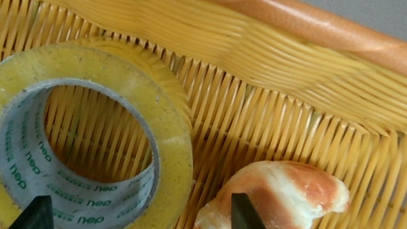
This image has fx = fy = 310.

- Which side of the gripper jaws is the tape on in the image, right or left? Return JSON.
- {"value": "left"}
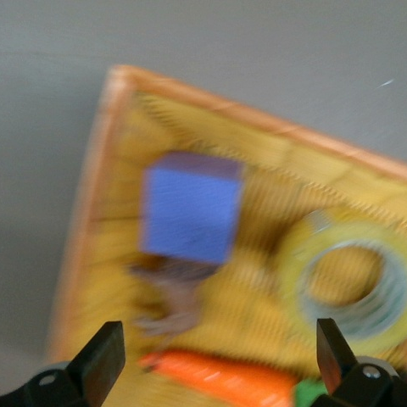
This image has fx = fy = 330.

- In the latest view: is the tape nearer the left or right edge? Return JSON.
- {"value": "right"}
